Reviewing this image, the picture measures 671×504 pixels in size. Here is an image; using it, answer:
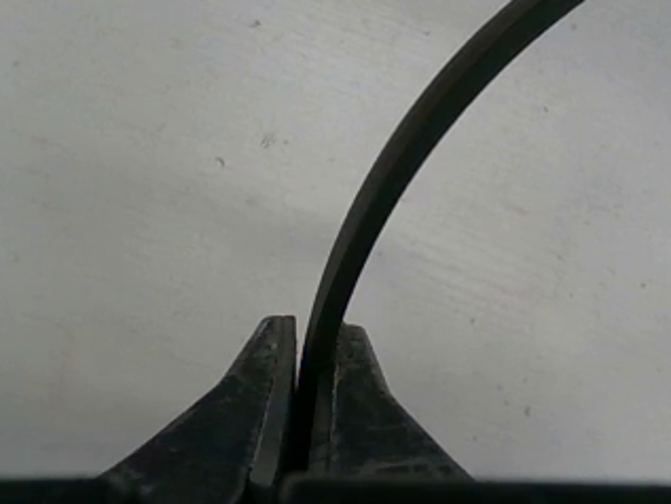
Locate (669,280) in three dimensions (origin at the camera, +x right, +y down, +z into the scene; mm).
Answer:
(139, 12, 343)

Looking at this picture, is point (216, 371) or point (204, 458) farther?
point (216, 371)

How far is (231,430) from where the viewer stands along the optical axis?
94 mm

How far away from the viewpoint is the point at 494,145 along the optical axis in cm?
33.3

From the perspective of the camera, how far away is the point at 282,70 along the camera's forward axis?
318 mm

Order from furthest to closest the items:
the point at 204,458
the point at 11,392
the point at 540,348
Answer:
the point at 540,348, the point at 11,392, the point at 204,458

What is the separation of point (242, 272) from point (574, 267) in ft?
0.439

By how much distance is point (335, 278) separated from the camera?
0.396ft

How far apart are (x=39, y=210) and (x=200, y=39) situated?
8.7 cm

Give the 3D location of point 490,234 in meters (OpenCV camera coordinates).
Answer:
(0.061, -0.007, 0.329)

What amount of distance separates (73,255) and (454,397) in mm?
151

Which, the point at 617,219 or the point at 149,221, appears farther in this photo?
the point at 617,219

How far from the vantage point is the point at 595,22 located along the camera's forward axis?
348 mm

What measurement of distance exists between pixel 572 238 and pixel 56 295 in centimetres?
20.0

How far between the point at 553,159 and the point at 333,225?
0.096 meters

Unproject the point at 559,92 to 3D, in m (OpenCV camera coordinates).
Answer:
(0.093, -0.066, 0.341)

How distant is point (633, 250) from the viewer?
0.341m

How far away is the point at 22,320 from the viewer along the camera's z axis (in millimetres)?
291

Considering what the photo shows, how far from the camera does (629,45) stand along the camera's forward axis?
1.148ft

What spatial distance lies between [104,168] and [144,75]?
3.8 cm

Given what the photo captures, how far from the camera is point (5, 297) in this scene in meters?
0.291

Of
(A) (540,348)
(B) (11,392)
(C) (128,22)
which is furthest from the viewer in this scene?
(A) (540,348)

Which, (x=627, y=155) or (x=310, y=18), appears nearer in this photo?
(x=310, y=18)
